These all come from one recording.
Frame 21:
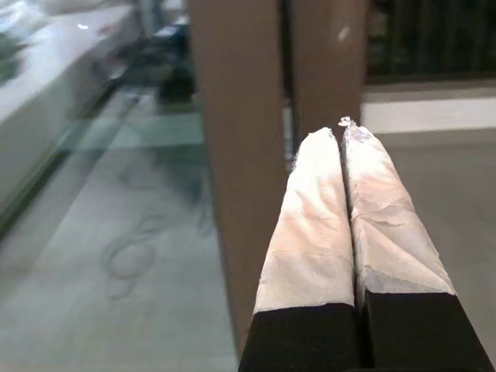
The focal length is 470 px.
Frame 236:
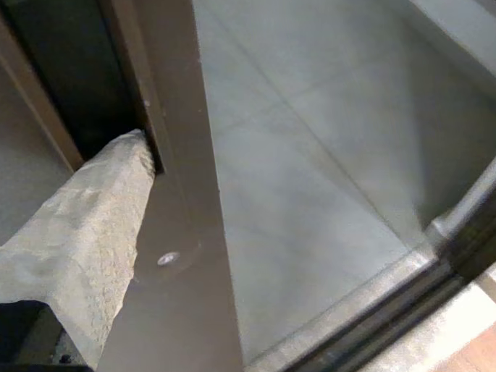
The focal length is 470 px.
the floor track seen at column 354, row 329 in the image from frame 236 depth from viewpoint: 1.17 m
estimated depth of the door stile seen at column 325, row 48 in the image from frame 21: 0.47 m
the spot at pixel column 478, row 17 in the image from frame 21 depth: 2.32 m
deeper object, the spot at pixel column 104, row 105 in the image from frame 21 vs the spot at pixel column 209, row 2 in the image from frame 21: the spot at pixel column 104, row 105 in the image from frame 21
